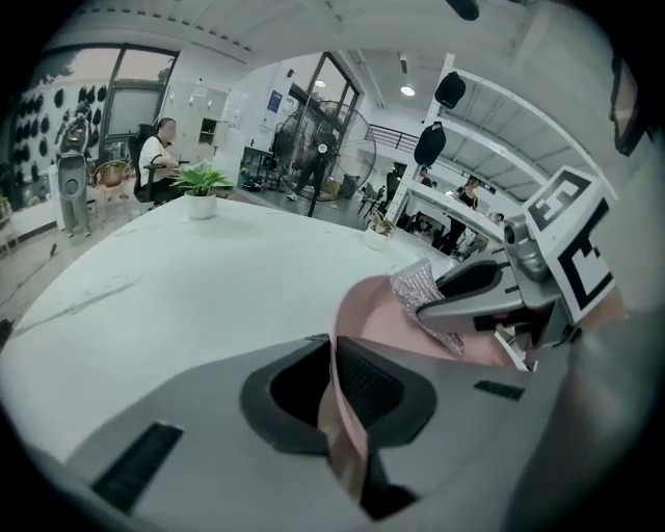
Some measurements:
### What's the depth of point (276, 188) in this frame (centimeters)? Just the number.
289.8

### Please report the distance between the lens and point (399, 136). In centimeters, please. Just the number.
391.5

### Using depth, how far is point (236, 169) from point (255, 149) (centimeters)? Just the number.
55.7

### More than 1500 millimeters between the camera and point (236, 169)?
Yes.

